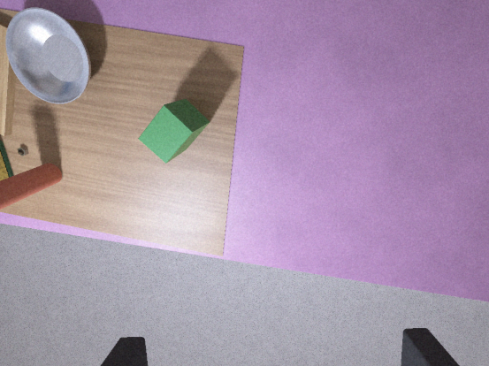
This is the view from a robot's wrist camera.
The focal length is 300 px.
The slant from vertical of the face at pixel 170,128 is 90 deg.
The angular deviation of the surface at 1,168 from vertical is 2 deg.
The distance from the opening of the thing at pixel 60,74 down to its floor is 0.8 inches.
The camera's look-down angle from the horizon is 66 deg.
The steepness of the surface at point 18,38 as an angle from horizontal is 52 deg.
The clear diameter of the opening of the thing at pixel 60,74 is 3.3 inches.
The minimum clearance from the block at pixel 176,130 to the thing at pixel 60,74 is 3.0 inches.
